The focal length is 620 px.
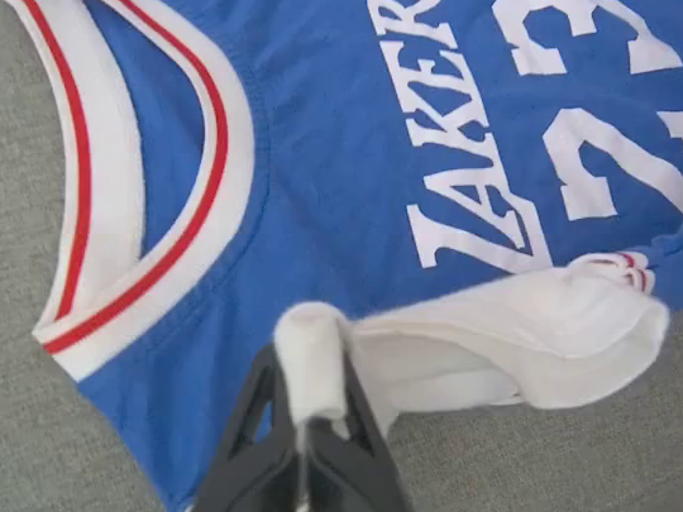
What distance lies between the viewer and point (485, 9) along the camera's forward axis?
30.6 centimetres

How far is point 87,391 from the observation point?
0.197 metres

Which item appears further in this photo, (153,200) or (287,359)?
(153,200)

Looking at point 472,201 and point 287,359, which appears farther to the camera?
point 472,201

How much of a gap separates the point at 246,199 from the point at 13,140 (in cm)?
8.8

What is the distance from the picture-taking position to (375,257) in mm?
239

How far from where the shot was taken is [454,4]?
303 millimetres

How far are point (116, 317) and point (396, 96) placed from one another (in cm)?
14.8

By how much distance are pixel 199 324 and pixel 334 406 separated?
0.448 feet

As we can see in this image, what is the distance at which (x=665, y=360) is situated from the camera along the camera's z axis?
0.268 meters

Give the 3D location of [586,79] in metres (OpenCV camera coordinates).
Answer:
(0.116, -0.084, 0.303)

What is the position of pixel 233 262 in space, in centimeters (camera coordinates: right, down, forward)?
(-3.9, 0.2, 22.1)

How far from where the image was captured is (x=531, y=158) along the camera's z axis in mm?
277

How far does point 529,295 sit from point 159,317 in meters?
0.123

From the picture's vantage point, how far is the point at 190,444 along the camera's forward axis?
0.194 metres

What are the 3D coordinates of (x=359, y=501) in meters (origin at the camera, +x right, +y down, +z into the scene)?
(0.002, 0.028, 0.069)

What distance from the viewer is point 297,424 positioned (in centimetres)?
8.2

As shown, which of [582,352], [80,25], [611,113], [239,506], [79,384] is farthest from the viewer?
[611,113]

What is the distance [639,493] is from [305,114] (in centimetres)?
20.5

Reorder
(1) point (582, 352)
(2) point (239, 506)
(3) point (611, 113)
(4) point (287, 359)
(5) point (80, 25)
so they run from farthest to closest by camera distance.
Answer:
(3) point (611, 113) → (5) point (80, 25) → (1) point (582, 352) → (4) point (287, 359) → (2) point (239, 506)

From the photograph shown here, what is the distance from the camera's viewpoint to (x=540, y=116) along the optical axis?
0.940 ft

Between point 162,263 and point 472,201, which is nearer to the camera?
point 162,263

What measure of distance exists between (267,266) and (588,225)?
0.142 m
